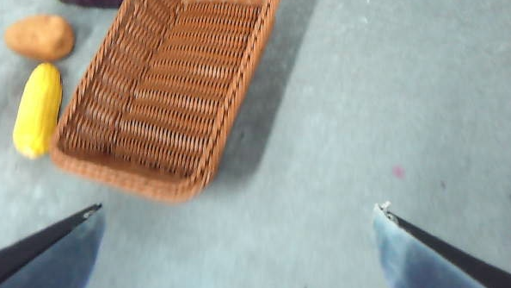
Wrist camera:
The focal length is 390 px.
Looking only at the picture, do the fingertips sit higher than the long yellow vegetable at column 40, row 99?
No.
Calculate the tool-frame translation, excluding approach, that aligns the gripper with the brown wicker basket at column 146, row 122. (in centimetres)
The sideways and vertical offset from the gripper's axis to the brown wicker basket at column 146, row 122 is 11.7 centimeters to the left and 7.3 centimeters down.
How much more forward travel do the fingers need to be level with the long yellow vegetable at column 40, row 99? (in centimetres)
Still 35.0 centimeters.
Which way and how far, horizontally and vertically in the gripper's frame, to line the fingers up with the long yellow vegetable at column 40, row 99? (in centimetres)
You'd move 25.3 centimeters to the left and 5.5 centimeters down.
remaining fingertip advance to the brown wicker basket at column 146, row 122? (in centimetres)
Around 31.2 centimeters to go.
